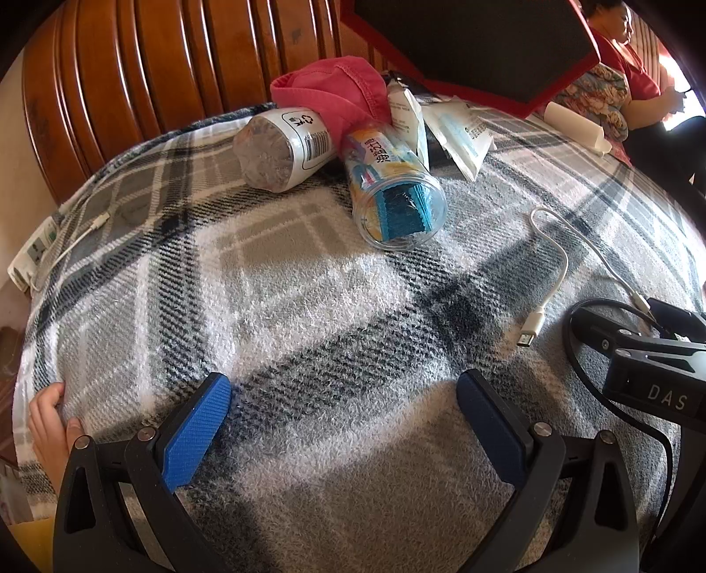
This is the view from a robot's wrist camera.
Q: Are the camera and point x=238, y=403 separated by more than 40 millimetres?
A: Yes.
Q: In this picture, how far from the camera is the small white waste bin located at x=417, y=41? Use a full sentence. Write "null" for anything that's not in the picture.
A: null
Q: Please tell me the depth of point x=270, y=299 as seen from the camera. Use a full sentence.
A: From the lens, point x=270, y=299 is about 137 millimetres away.
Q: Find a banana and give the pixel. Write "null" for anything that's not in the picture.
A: null
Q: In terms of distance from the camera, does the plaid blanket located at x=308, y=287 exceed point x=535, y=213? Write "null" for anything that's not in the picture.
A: No.
